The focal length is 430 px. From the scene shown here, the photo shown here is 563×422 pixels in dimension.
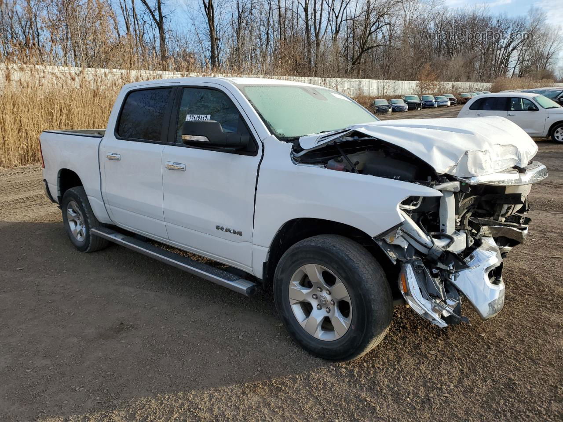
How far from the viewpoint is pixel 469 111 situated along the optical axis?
14.5 metres

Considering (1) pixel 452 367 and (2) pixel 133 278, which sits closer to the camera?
(1) pixel 452 367

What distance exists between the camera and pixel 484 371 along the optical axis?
2.87 meters

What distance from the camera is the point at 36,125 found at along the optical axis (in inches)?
426

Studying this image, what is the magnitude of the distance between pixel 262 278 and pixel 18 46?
426 inches

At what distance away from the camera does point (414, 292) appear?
259 centimetres

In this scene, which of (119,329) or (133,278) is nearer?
(119,329)

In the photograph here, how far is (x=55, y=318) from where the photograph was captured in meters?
3.79

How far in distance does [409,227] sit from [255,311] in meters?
1.76

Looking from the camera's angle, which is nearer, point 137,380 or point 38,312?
point 137,380

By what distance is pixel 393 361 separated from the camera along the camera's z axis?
3010 millimetres

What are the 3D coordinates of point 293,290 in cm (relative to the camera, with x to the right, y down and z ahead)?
(8, 57, 310)

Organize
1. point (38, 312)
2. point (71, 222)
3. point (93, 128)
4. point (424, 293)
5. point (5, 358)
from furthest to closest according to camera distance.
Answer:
point (93, 128)
point (71, 222)
point (38, 312)
point (5, 358)
point (424, 293)

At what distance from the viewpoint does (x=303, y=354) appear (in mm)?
3150

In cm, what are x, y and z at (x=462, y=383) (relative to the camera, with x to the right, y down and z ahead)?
(116, 111, 277)

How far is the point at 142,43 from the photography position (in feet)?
64.8

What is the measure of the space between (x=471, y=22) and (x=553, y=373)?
275 feet

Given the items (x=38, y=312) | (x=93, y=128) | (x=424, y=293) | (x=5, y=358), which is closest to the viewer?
(x=424, y=293)

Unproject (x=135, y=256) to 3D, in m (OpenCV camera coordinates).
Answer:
(-1.79, 0.56, 5.25)

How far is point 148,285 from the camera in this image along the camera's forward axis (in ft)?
14.5

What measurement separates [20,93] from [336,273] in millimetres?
10597

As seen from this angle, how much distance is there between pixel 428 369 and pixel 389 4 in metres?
50.0

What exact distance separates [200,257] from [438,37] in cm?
7147
